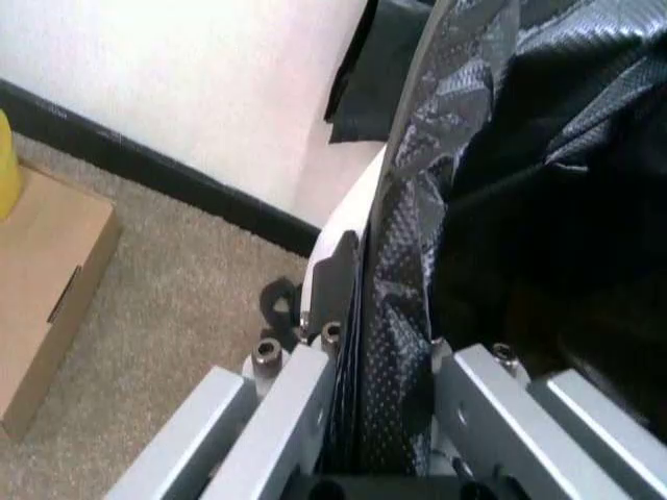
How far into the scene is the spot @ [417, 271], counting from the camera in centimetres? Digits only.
8.6
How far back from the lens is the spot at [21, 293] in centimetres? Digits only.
29.4
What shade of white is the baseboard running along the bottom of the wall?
The baseboard isn't white; it is black.
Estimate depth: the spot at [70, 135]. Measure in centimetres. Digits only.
41.3
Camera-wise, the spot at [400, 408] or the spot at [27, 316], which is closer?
spot at [400, 408]
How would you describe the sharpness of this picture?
Slightly soft and grainy
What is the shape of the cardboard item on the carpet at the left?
It is a rectangular box shape with straight edges.
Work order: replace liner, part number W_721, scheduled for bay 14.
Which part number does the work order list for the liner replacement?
The work order lists part number W_721.
